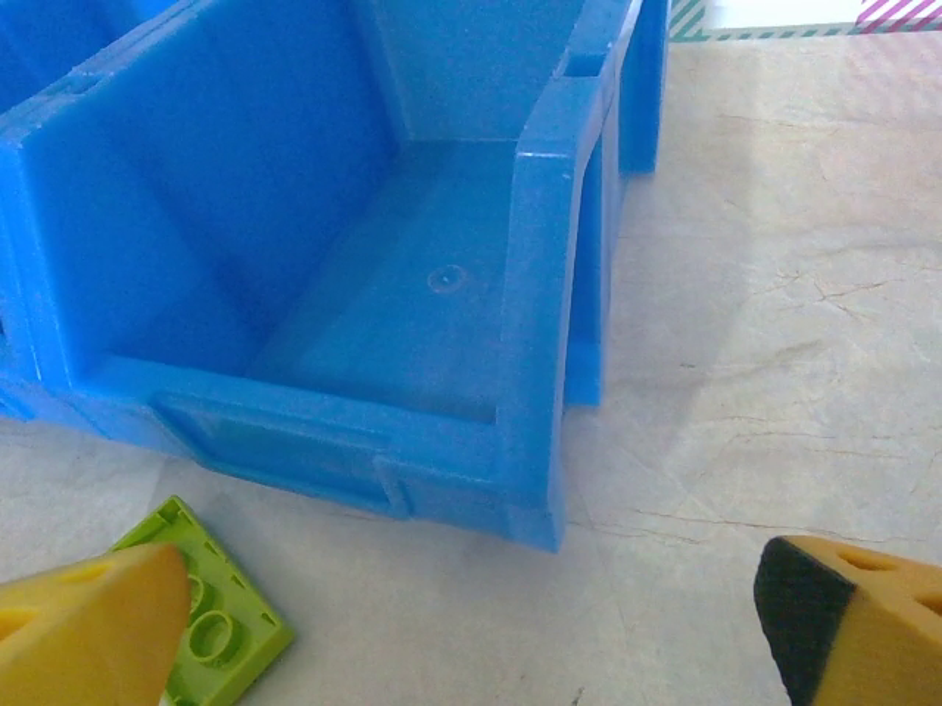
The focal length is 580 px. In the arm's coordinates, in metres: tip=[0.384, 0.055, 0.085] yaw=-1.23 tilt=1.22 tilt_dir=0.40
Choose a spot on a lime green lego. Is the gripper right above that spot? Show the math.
Lime green lego: pixel (233, 636)
Going straight down, the gripper lands at: (517, 688)
Offset right in the picture ≈ -0.075 m
Offset up in the picture ≈ 0.013 m
Picture right, in the arm's axes = (cos(yaw), sin(yaw)) = (cos(-1.23), sin(-1.23)) = (0.334, -0.942)
Picture up, in the arm's axes = (-sin(yaw), cos(yaw)) = (0.942, 0.334)
Move = offset right · picture right + offset up · picture up = -0.075 · (0.334, -0.942) + 0.013 · (0.942, 0.334) = (-0.013, 0.075) m
Target = tip + move = (0.384, 0.055) + (-0.013, 0.075) = (0.371, 0.130) m
Length of the move = √((-0.013)² + 0.075²) = 0.076 m
Lined up (within 0.02 m)? 0.076 ≥ 0.02, so no
